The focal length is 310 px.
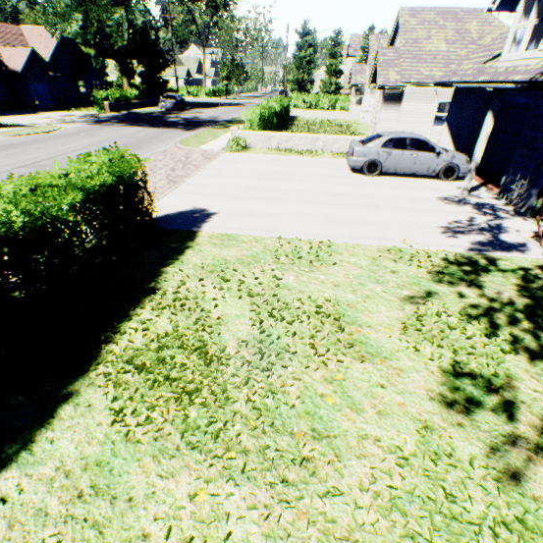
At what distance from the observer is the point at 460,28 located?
823 inches

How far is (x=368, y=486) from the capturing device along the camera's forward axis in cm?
295

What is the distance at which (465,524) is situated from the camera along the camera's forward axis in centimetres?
270

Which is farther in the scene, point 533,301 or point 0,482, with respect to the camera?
point 533,301

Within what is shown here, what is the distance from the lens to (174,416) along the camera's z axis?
11.5 ft

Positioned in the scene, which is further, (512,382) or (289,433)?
(512,382)

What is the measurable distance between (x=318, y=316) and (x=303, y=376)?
1.29m

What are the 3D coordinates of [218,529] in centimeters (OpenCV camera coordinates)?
(-45, 220, 263)

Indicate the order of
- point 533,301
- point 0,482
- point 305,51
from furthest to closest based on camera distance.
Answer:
point 305,51
point 533,301
point 0,482

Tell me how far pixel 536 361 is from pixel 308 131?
78.2ft

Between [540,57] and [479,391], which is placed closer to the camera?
[479,391]

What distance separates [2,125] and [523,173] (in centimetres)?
2977

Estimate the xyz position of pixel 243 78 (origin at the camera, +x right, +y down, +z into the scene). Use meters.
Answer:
(-6.51, -43.91, 72.41)

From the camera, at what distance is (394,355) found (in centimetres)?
443

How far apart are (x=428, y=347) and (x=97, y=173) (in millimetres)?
6541

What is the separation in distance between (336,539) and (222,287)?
3938 millimetres

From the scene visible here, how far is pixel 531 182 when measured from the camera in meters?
9.58

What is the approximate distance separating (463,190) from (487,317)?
7.73 metres

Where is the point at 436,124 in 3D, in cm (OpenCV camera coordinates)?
(1719, -1533, 3304)

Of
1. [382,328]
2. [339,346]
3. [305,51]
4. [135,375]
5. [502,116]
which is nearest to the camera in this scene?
[135,375]

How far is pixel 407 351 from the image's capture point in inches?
178

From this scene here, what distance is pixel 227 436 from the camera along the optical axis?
11.0 feet

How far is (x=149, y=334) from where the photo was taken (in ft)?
15.3
